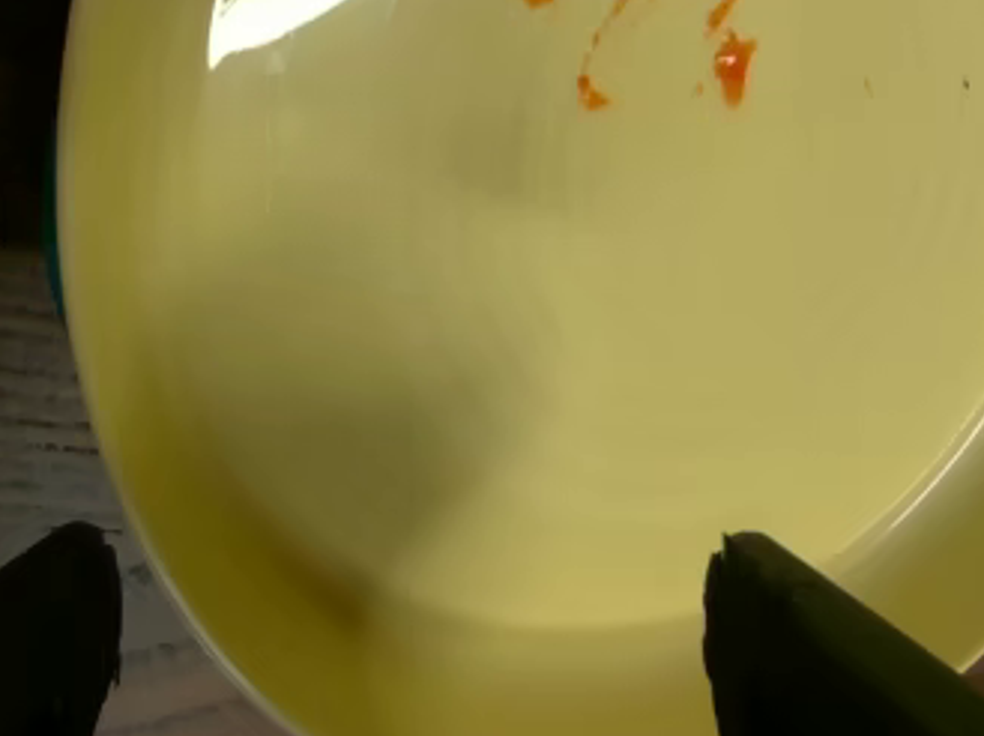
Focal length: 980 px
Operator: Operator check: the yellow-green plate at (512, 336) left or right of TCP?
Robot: right
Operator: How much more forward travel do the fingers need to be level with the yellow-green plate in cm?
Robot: 4.3
